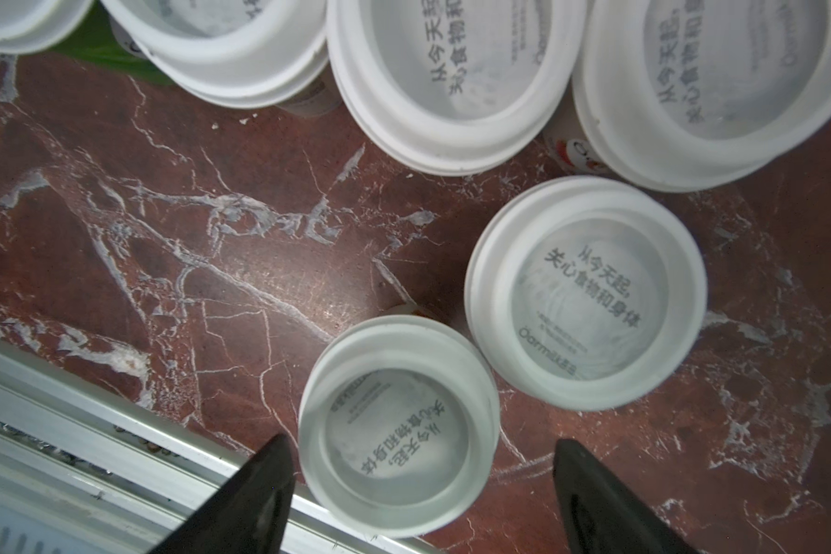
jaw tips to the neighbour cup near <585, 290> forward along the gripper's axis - 29 millimetres
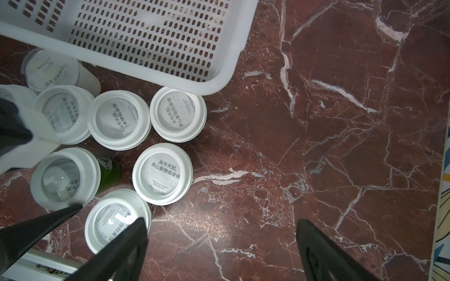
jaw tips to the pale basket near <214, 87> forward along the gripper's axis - 115 millimetres
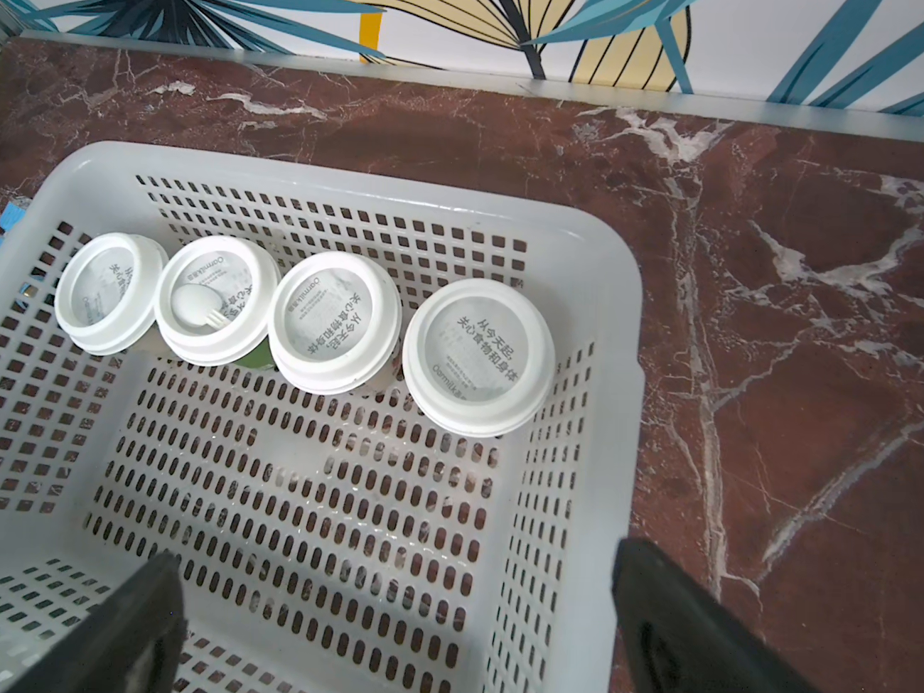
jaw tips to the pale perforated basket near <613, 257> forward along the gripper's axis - 127 millimetres
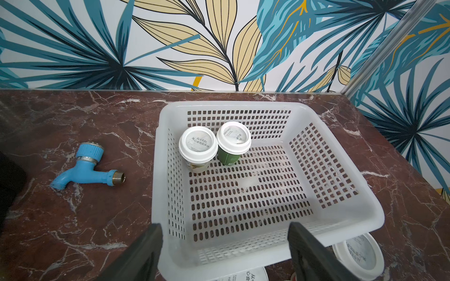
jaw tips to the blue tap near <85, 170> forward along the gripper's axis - 166 millimetres
